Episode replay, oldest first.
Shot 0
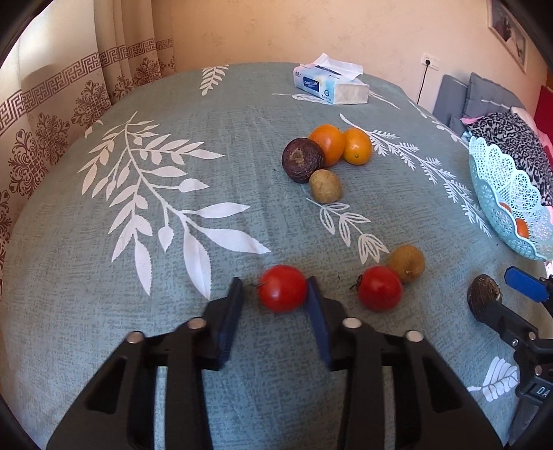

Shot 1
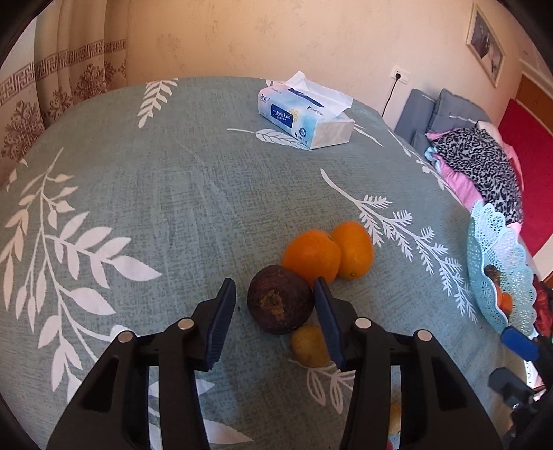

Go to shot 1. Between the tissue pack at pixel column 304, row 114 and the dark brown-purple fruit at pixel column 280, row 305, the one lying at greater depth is the tissue pack.
